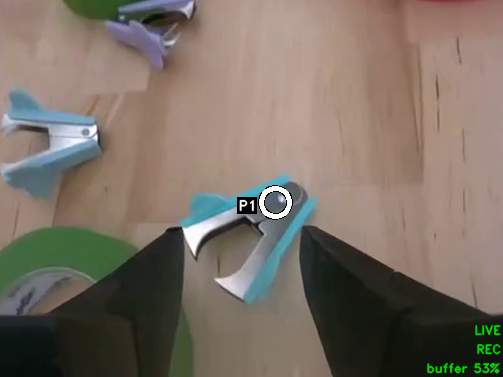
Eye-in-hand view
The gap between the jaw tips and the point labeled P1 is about 5.1 cm.
